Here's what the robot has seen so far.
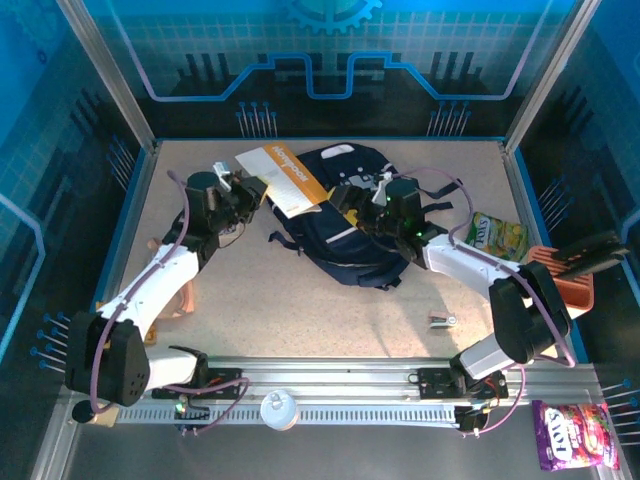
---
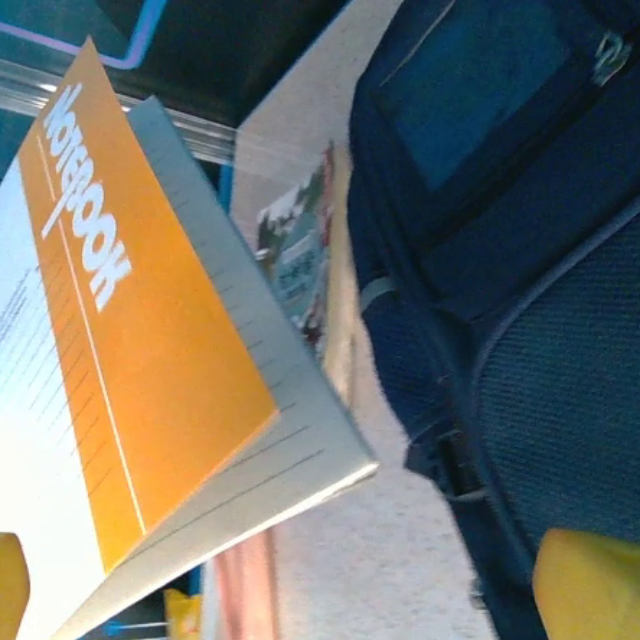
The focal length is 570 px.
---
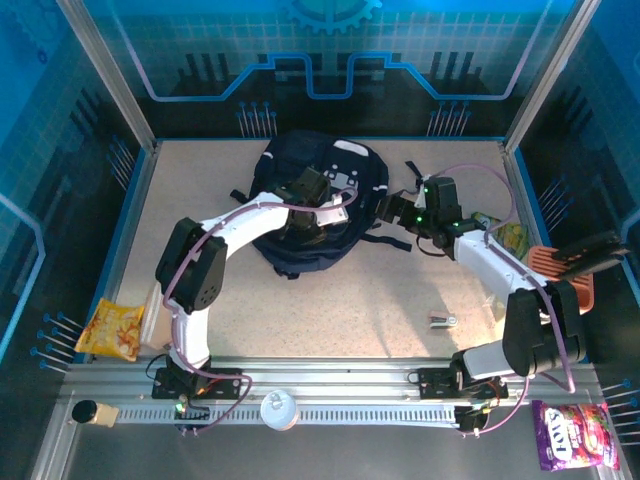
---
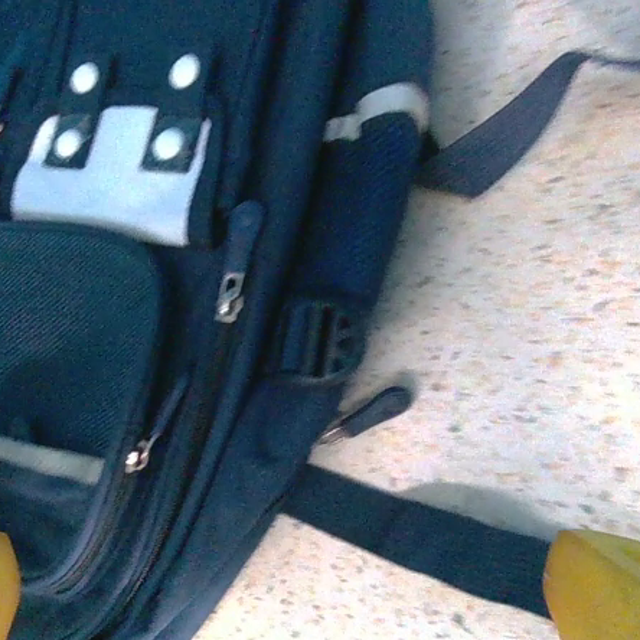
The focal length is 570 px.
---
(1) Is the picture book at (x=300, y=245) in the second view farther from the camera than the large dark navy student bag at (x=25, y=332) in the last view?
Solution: yep
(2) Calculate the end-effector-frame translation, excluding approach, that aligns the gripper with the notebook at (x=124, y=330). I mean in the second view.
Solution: left: 4.2 cm / up: 0.9 cm
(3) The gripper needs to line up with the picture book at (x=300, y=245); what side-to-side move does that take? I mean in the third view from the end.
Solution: right: 2.3 cm
